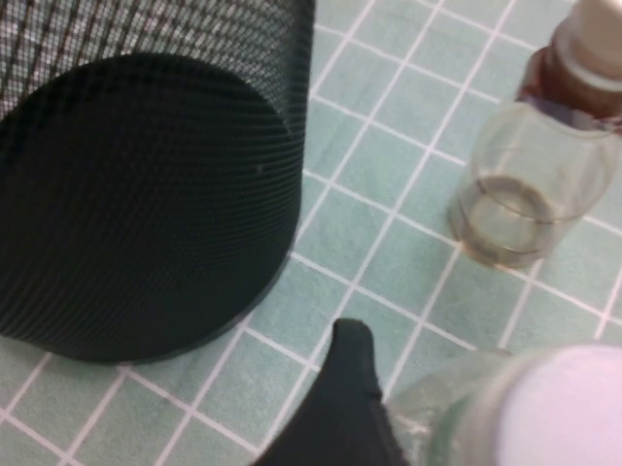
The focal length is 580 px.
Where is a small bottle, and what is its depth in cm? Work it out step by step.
Position in the image: (542, 164)
Edge pixels: (508, 102), (613, 173)
Size in pixels = √((613 - 508)² + (173 - 102)²) = 127 px
Real size ≈ 4.8 cm
Distance from the camera = focal length × real size / size in pixels = 580 × 4.8 / 127 = 21.9 cm
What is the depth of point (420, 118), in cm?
34.4
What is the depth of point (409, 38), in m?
0.367
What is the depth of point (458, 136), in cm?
33.8
